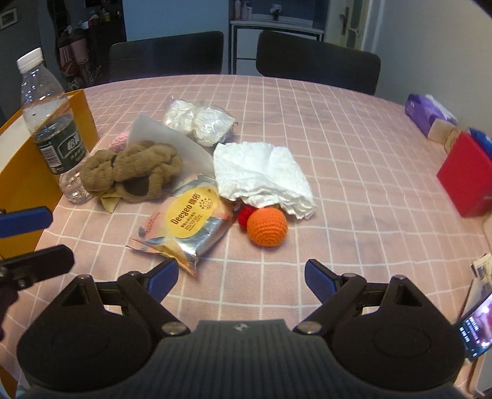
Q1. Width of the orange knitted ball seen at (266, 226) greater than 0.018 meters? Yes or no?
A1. Yes

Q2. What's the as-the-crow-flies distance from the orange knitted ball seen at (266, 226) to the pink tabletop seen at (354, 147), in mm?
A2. 272 millimeters

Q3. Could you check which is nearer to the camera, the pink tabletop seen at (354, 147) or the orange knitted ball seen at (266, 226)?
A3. Going with the orange knitted ball.

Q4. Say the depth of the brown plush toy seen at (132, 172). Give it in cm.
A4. The brown plush toy seen at (132, 172) sits about 24.8 centimeters away.

